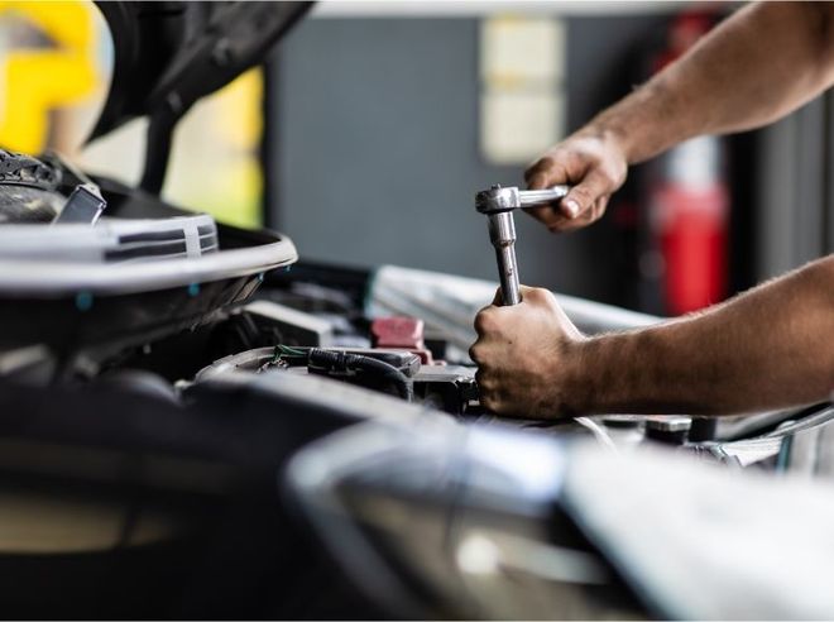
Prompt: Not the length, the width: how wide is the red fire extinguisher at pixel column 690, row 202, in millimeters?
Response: 148 mm

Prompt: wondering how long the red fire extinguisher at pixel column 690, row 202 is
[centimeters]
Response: 54.0 cm

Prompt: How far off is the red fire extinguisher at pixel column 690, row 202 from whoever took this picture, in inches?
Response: 116.5 in

